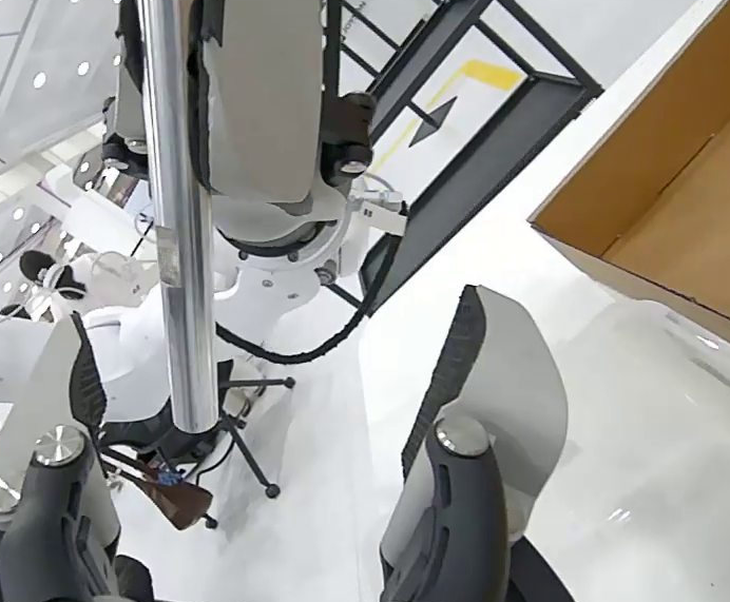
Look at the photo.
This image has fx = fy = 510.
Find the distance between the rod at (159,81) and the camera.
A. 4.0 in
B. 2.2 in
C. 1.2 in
A. 4.0 in

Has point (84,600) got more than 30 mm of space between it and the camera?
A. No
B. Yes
B. Yes

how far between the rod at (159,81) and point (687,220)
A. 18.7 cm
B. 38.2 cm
B. 38.2 cm

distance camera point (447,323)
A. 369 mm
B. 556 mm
B. 556 mm

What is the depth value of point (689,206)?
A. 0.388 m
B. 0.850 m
A. 0.388 m

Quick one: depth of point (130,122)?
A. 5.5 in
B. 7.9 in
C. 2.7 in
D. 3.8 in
A. 5.5 in

